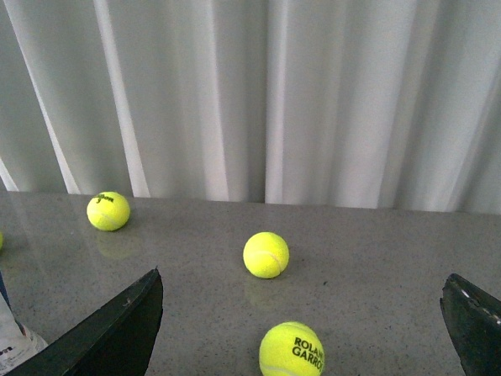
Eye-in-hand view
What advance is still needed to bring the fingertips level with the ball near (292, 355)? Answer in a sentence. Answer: The gripper's remaining advance to be level with the ball near (292, 355) is 5.2 in.
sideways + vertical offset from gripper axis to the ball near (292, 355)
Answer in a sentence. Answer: The sideways and vertical offset from the gripper's axis to the ball near (292, 355) is 0.5 in to the right and 8.6 in down.
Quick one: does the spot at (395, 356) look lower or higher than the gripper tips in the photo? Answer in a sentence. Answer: The spot at (395, 356) is lower in the photo.
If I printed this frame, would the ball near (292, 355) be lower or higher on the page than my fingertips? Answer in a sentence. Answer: In the frame, the ball near (292, 355) appears lower than the fingertips.
